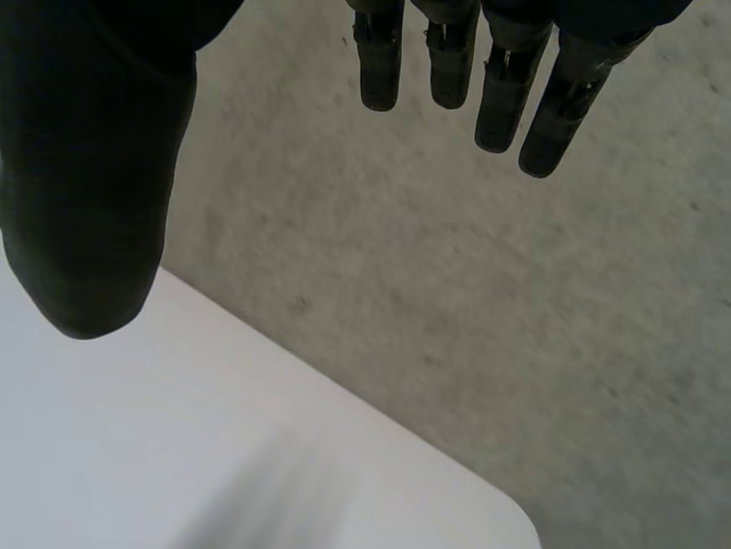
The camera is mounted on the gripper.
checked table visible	no
